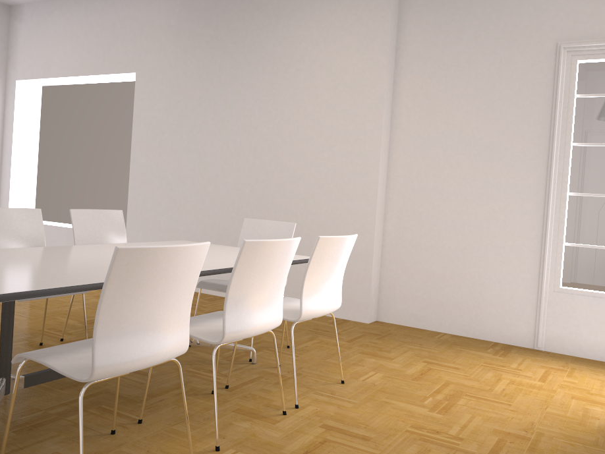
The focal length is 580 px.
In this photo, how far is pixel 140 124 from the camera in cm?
688

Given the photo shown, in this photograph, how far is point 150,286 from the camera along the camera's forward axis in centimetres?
212

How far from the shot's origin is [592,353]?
15.1ft

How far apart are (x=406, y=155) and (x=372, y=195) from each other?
0.50 meters

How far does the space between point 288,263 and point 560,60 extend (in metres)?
3.15

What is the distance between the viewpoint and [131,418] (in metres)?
2.88

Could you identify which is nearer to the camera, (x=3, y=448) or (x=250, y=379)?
(x=3, y=448)

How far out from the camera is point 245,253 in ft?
8.46

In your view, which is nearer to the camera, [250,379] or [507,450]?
[507,450]

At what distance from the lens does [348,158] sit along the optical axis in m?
5.48

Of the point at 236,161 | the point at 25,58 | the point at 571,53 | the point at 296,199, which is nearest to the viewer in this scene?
the point at 571,53

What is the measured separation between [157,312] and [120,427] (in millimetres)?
899

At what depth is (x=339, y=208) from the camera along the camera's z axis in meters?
5.54

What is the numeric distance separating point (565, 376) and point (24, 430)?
11.1ft

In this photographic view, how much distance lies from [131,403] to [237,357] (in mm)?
1057

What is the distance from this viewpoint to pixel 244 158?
20.0ft

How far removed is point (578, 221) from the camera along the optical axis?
468cm

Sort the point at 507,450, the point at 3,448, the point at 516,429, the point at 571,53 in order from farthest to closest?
the point at 571,53, the point at 516,429, the point at 507,450, the point at 3,448

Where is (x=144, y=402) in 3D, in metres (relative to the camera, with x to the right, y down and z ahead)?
(-0.75, 0.84, 2.82)

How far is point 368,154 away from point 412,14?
4.47 feet

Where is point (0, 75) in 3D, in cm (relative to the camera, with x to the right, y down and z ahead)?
(-419, -211, 814)

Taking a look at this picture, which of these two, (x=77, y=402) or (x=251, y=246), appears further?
(x=77, y=402)

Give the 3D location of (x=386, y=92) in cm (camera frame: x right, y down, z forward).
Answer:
(77, -124, 532)
